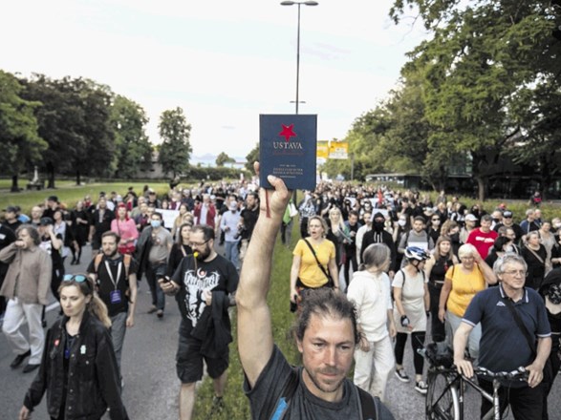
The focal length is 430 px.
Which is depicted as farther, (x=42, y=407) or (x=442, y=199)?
(x=442, y=199)

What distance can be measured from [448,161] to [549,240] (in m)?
34.5

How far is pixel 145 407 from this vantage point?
16.2ft

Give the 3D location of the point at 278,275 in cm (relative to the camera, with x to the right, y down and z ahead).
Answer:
(-5, 171, 1133)

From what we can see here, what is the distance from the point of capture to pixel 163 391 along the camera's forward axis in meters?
5.32

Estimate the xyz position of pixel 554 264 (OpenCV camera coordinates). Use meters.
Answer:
(5.04, 1.01, 7.94)

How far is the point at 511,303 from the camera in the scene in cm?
368

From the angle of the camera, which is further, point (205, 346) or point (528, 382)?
point (205, 346)

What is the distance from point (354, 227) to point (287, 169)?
8849mm

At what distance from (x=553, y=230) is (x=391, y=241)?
709 centimetres

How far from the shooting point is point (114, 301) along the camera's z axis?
5.17 m

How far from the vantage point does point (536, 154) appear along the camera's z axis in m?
22.8

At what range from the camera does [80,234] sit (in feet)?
40.6

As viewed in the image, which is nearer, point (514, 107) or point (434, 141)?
point (514, 107)

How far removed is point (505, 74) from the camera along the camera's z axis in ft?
51.2

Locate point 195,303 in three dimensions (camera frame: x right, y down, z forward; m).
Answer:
(-0.90, 0.99, 4.60)

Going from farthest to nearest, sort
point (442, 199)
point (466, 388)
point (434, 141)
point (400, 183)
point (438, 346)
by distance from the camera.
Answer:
point (400, 183), point (434, 141), point (442, 199), point (466, 388), point (438, 346)

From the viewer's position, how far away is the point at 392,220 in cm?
1314

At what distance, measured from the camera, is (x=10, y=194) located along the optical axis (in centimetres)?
4550

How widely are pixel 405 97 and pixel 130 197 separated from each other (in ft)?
111

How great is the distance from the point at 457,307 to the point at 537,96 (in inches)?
717

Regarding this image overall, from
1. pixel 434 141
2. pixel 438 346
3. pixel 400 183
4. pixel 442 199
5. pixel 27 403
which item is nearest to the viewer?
pixel 27 403

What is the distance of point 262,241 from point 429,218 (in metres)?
12.3
